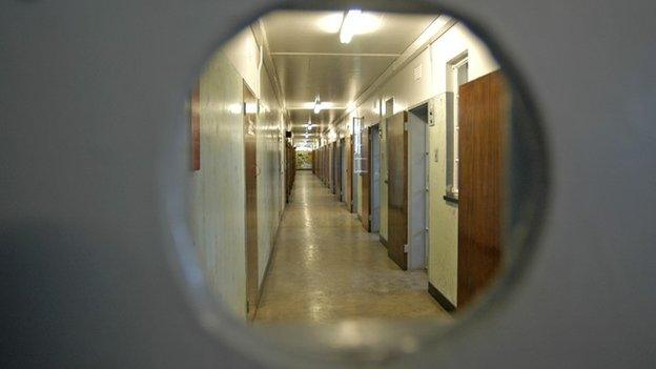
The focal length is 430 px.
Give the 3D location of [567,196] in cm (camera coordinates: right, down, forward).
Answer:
(54, 3, 98)

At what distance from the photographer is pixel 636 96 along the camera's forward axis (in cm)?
99

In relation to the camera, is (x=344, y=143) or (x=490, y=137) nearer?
(x=490, y=137)

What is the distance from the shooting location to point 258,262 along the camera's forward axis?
4031 mm

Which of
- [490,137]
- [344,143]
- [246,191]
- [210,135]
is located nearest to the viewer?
[210,135]

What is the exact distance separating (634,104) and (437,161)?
315cm

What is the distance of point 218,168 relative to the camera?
7.50 feet

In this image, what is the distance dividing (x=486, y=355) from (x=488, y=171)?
1889 millimetres

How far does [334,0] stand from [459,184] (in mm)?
2006

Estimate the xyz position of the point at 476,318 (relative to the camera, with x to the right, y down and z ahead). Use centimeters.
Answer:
(35, 31, 101)

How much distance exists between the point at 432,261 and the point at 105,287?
12.2ft

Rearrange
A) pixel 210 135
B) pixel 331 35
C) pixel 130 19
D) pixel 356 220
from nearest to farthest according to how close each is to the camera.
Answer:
pixel 130 19 < pixel 210 135 < pixel 331 35 < pixel 356 220

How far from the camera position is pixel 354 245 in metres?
6.58

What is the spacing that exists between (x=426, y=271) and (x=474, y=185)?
244 cm

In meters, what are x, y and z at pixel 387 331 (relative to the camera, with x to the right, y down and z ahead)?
(0.18, 0.46, 1.35)

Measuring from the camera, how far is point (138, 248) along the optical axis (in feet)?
3.01

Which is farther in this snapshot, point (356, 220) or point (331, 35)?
point (356, 220)

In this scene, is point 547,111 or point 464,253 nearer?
point 547,111

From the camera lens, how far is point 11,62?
35.6 inches

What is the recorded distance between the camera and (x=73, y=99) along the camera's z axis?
35.7 inches

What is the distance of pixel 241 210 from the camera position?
314 centimetres

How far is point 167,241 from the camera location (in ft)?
3.05

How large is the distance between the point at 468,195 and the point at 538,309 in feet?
6.89
